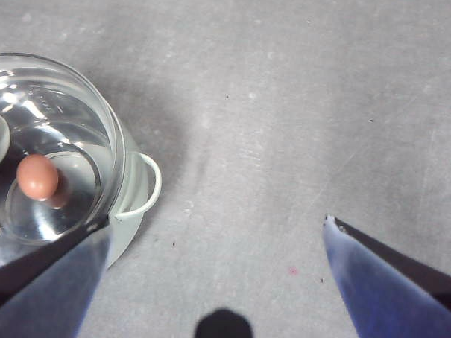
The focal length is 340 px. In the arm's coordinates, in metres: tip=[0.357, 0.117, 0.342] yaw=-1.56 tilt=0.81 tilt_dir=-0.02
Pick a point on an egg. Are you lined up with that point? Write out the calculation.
Egg: pixel (37, 174)
Going straight down, the gripper lands at: (207, 286)
Error right in the picture ≈ -0.194 m
Error up in the picture ≈ 0.108 m
Picture right, in the arm's axes = (cos(yaw), sin(yaw)) = (cos(-1.56), sin(-1.56)) = (0.011, -1.000)
Picture up, in the arm's axes = (-sin(yaw), cos(yaw)) = (1.000, 0.011)
Move = error right × picture right + error up × picture up = -0.194 × (0.011, -1.000) + 0.108 × (1.000, 0.011) = (0.106, 0.195) m
Goal = tip + move = (0.357, 0.117) + (0.106, 0.195) = (0.463, 0.312) m
Distance to move = √(0.106² + 0.195²) = 0.222 m
Lined up (within 0.02 m)? 0.222 ≥ 0.02, so no
